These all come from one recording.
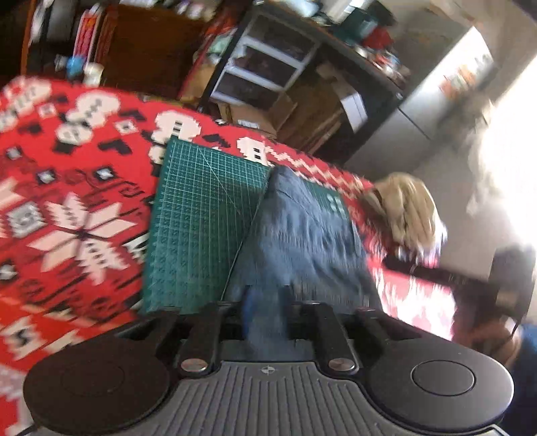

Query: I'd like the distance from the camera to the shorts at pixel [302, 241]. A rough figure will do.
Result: around 252 millimetres
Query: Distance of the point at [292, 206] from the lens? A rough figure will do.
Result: around 260 millimetres
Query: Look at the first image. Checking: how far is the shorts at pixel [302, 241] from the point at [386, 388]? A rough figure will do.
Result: around 208 millimetres
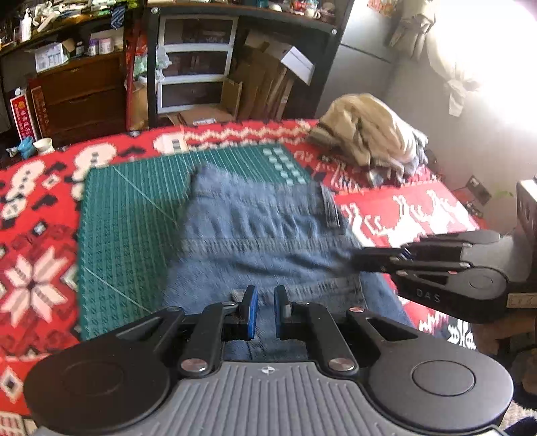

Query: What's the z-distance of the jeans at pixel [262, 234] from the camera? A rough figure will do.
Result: around 213 millimetres
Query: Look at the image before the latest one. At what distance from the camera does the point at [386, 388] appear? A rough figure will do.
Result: around 46 millimetres
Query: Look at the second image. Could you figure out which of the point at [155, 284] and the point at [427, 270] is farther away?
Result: the point at [155, 284]
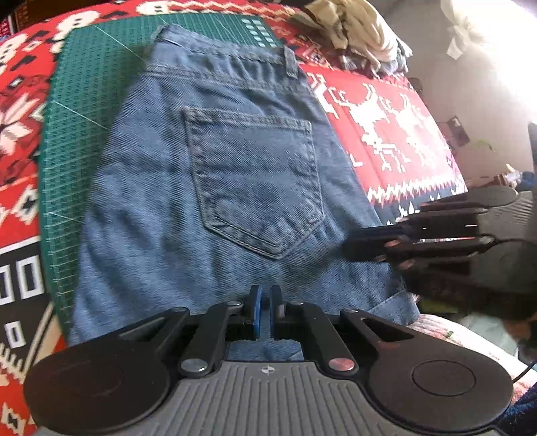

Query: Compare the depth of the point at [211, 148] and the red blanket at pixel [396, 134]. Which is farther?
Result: the red blanket at pixel [396, 134]
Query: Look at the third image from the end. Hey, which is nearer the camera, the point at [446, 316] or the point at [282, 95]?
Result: the point at [446, 316]
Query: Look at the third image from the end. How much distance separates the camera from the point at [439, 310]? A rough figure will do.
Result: around 417 millimetres
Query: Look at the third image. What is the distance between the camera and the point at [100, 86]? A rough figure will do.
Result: around 172 millimetres
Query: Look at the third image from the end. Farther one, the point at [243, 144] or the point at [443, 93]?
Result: the point at [443, 93]
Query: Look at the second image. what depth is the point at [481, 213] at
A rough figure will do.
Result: around 966 millimetres
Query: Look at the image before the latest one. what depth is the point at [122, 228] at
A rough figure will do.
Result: around 228 millimetres
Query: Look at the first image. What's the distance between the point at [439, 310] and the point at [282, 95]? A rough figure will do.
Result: around 1448 millimetres
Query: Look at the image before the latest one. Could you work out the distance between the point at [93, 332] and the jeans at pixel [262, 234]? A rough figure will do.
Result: around 170 millimetres
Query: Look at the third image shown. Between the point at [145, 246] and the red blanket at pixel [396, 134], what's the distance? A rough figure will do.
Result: around 364 millimetres
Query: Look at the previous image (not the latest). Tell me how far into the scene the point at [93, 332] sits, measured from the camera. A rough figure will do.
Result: around 158 millimetres
